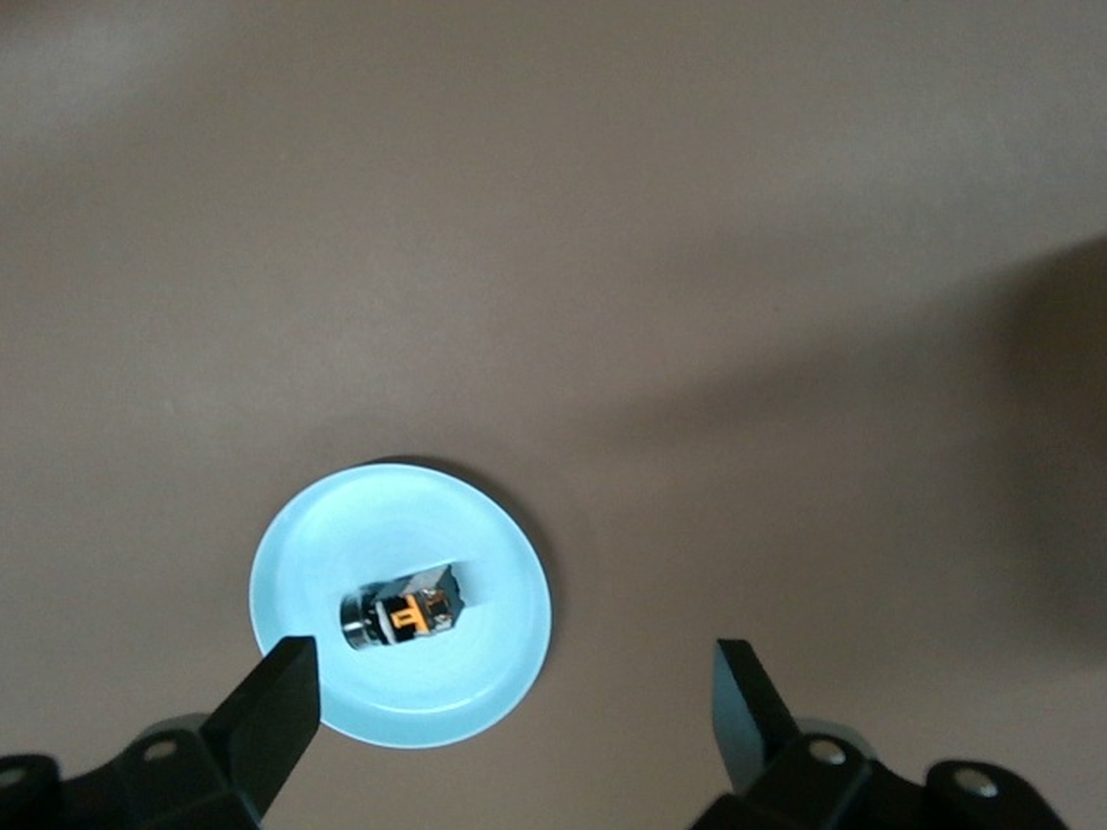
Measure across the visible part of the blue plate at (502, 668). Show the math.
Real size ≈ 18.4 cm
Opposite edges: (304, 491), (503, 717)
Size in the image = sqrt((503 - 304)^2 + (717 - 491)^2) = 301 px
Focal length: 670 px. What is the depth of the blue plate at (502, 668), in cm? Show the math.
Depth = focal length * real size / size in the image = 670 * 18.4 / 301 = 41.0 cm
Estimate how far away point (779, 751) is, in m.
0.111
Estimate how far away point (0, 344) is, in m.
0.403
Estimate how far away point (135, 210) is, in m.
0.385
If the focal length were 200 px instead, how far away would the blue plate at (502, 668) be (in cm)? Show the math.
Depth = focal length * real size / size in the image = 200 * 18.4 / 301 = 12.2 cm
